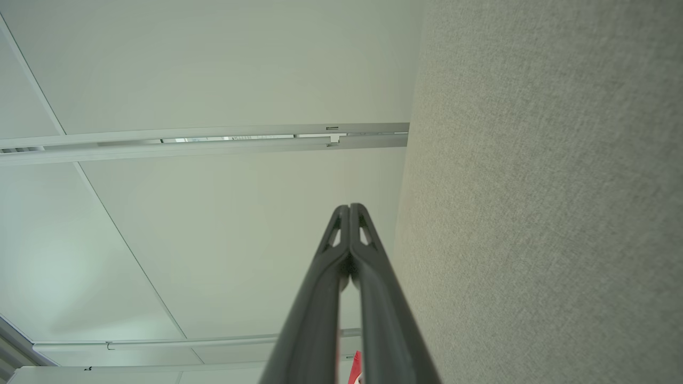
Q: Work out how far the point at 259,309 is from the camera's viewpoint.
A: 1035mm
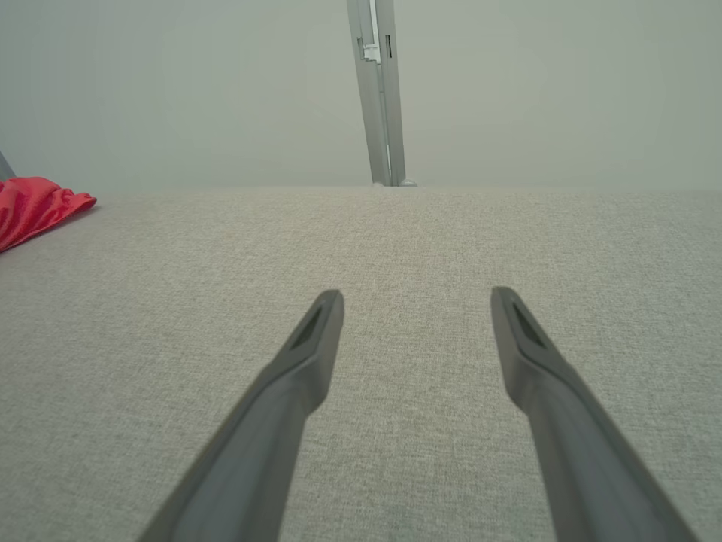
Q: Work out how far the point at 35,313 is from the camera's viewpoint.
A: 317mm
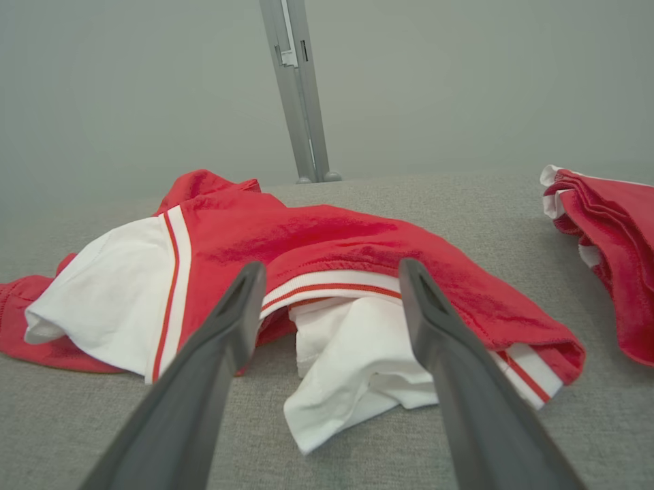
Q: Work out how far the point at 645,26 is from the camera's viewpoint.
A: 524mm
